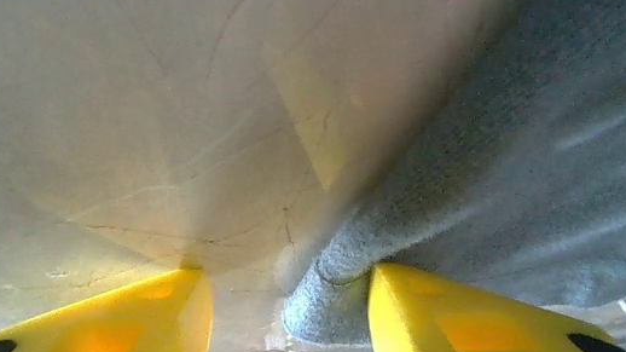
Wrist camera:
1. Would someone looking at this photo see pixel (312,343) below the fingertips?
yes
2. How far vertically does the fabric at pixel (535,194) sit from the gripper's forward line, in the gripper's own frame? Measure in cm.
up: 2.3 centimetres
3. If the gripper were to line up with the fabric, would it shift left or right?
right
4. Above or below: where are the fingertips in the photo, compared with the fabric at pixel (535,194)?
below
